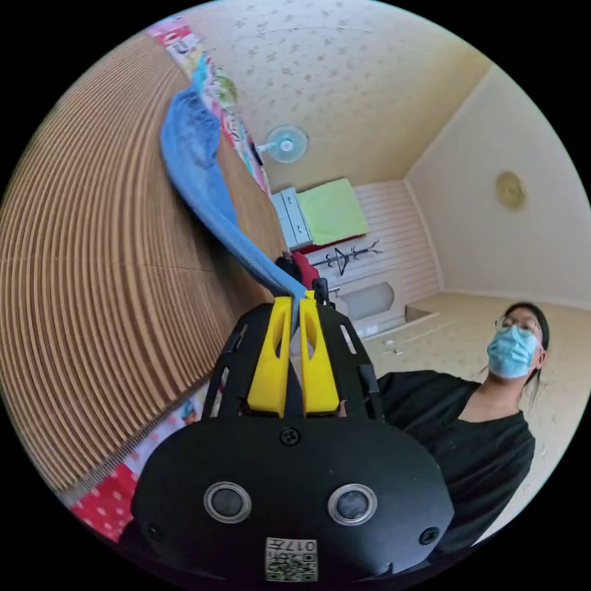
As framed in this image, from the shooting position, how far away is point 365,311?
2.468 m

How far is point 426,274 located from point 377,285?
1.039m

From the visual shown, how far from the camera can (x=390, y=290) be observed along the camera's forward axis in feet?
7.731

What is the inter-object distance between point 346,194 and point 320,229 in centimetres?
67.0

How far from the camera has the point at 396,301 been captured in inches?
93.62

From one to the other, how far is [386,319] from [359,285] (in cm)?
70.8

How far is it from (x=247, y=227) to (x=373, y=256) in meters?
2.337

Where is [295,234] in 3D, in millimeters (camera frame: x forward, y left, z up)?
(2115, 28, 867)

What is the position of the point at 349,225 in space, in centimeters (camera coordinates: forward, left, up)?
(216.4, -69.9, 104.0)

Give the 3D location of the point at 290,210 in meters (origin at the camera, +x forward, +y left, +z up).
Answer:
(2.101, 0.094, 1.213)

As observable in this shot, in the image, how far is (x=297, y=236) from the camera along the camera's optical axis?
2116 mm

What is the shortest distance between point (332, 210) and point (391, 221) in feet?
3.571

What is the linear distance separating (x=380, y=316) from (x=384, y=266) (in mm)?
779

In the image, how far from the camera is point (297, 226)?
2.110 m

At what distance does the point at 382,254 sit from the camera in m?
2.446

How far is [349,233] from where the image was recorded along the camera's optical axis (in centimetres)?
217.5

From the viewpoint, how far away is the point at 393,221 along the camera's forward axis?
2.408m

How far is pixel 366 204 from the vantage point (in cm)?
241.9
